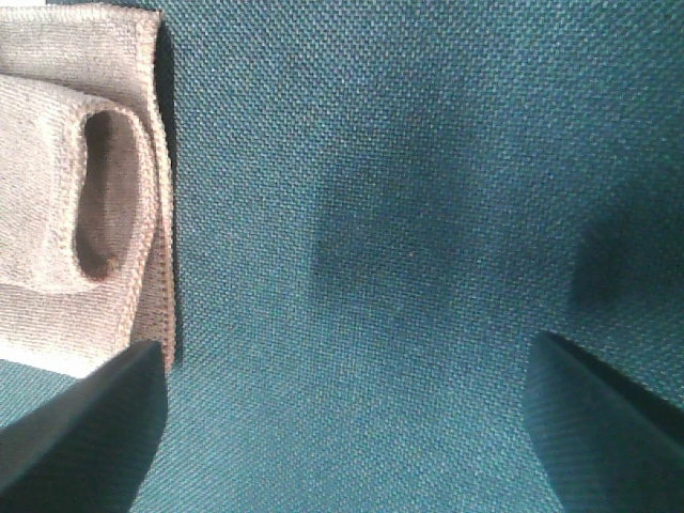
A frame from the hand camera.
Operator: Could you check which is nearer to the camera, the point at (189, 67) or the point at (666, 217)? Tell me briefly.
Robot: Closer: the point at (666, 217)
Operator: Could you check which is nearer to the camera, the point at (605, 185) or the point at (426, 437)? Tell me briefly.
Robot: Closer: the point at (605, 185)
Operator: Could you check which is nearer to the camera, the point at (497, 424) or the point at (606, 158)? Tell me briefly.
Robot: Closer: the point at (606, 158)
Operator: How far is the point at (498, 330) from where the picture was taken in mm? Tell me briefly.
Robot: About 134 millimetres from the camera.
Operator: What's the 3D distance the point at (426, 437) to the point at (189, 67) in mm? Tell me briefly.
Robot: Around 119 millimetres, point to point.
